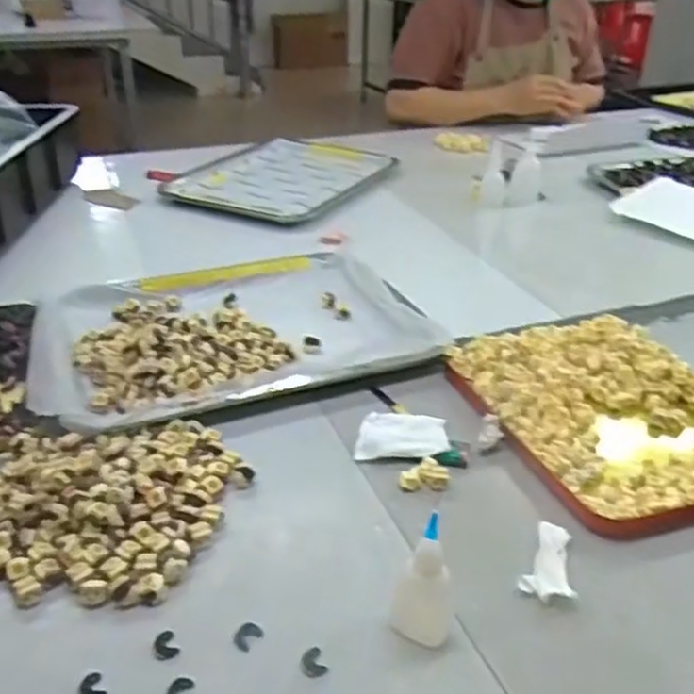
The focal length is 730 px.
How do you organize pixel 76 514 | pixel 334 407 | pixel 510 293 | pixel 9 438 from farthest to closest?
pixel 510 293, pixel 334 407, pixel 9 438, pixel 76 514

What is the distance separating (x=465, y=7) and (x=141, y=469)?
125.3 cm

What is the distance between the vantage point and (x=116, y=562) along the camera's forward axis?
461 millimetres

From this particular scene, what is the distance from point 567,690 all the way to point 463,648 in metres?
0.060

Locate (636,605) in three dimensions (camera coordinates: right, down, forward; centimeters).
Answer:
(18.0, 16.0, 45.2)

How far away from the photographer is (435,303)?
89.0 centimetres

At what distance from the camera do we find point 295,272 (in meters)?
0.845

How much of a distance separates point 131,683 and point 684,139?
1386 millimetres

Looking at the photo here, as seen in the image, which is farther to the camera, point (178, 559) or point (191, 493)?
point (191, 493)

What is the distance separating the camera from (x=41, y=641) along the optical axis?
0.423m

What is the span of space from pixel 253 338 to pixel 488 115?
0.984 m

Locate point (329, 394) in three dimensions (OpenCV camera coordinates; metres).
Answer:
(-0.015, 0.042, 0.642)

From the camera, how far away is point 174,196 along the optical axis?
1090 mm

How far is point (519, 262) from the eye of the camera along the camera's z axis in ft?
3.844

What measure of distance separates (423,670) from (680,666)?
0.488 feet

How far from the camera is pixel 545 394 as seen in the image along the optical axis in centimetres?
61.9

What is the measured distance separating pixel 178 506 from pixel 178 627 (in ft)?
0.297

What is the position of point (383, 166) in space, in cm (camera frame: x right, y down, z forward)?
(6.1, -30.5, 123.2)

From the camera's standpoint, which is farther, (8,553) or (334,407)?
(334,407)

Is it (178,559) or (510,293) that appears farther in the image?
(510,293)

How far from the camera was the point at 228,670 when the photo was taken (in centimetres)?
40.7

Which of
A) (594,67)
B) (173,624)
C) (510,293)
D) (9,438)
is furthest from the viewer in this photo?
(594,67)

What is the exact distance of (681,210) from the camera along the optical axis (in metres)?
1.032
